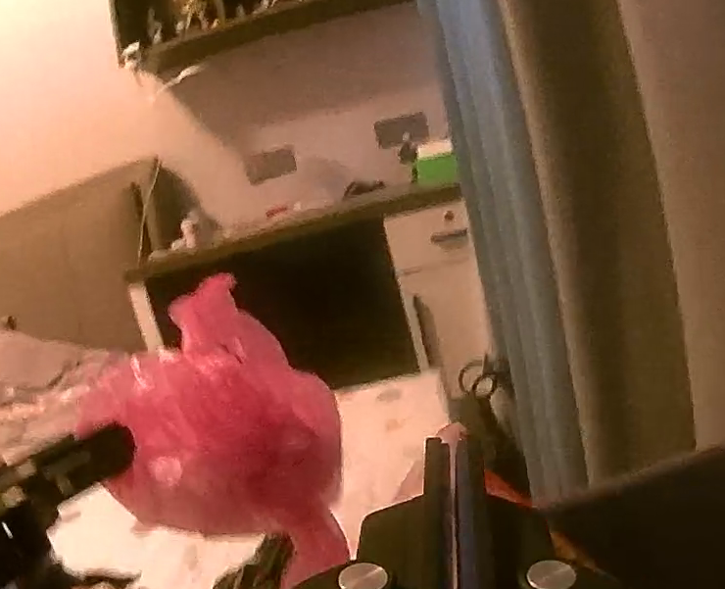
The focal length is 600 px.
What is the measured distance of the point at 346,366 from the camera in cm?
172.4

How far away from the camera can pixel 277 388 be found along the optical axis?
226mm

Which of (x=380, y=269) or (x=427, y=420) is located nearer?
(x=427, y=420)

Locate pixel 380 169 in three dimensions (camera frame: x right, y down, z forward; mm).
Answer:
(56, -422, 2020)

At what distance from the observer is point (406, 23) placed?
189.5 centimetres

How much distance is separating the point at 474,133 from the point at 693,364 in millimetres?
693

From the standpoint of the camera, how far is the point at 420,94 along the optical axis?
1.953 metres

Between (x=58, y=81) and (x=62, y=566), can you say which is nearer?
(x=62, y=566)

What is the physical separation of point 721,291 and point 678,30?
0.170m

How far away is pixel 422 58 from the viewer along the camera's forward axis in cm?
192.4

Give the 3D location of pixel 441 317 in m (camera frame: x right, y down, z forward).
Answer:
(0.197, 0.056, 1.514)

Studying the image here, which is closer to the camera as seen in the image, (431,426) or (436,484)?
(436,484)

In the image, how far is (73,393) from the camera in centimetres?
153.5

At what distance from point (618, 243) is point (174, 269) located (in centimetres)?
130.4

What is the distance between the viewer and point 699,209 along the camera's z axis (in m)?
0.340

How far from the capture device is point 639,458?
1.580 feet

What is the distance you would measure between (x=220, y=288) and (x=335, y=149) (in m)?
1.834

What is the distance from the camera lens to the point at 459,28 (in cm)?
87.4

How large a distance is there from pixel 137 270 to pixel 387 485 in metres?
1.240

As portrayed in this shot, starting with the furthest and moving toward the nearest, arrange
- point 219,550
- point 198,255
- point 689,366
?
1. point 198,255
2. point 219,550
3. point 689,366

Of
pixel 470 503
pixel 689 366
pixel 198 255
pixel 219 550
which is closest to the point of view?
pixel 470 503

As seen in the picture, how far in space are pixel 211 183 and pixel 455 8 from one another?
136.5cm

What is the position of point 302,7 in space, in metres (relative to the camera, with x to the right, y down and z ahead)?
(-0.204, -0.865, 1.692)
